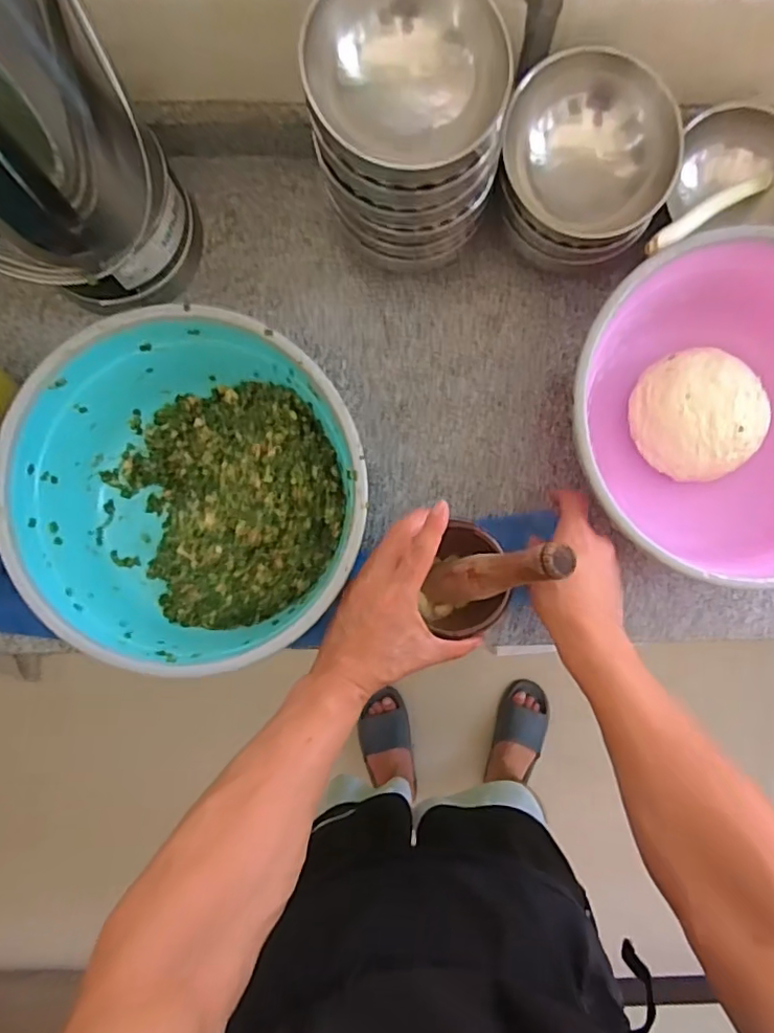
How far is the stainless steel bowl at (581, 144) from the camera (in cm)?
50.8
